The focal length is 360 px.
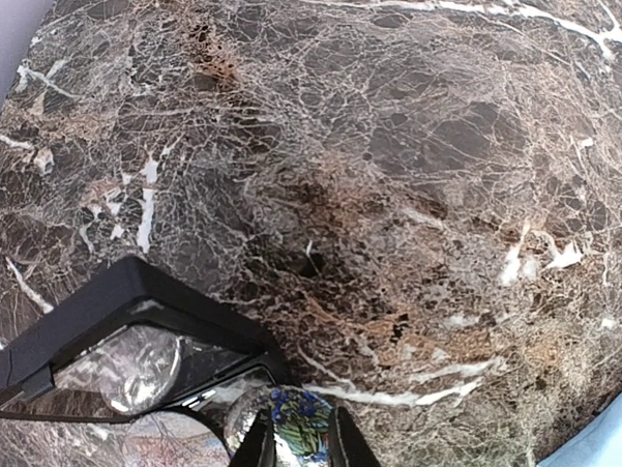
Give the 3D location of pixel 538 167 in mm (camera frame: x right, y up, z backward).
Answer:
(97, 28, -128)

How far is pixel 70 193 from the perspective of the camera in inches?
5.40

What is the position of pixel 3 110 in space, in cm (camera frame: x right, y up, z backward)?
(-18.3, 7.5, -14.7)

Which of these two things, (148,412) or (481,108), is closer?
(148,412)

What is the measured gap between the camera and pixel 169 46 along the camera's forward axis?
0.142 m

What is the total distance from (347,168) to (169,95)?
0.084 metres

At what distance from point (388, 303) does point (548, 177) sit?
0.088m

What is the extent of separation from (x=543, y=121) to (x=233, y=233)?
5.60 inches

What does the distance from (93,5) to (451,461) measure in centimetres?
29.3

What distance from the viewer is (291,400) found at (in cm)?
10.2

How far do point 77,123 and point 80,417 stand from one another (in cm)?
13.2

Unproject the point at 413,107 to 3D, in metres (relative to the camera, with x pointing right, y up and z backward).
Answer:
(0.042, 0.051, -0.133)

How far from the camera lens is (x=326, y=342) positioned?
12.5 cm

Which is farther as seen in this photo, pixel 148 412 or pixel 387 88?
pixel 387 88

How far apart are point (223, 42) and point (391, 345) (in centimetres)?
14.5

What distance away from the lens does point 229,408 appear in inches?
4.54

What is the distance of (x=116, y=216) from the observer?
135mm

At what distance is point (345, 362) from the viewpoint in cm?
12.4

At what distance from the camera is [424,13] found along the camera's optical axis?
138 mm

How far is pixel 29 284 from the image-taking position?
0.439ft
